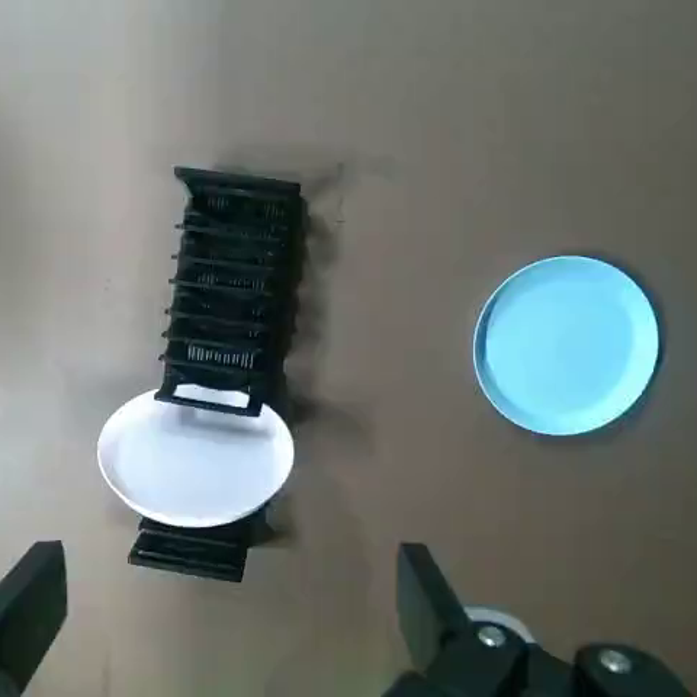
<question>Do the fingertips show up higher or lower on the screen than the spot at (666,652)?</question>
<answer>Higher.</answer>
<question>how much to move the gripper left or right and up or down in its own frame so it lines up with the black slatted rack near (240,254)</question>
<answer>Left by 1.9 centimetres, up by 10.3 centimetres.</answer>
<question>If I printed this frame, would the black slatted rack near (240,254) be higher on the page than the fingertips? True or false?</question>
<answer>True.</answer>
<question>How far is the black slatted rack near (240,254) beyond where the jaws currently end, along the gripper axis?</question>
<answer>Roughly 42.8 centimetres.</answer>
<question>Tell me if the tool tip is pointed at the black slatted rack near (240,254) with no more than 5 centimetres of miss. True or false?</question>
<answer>false</answer>
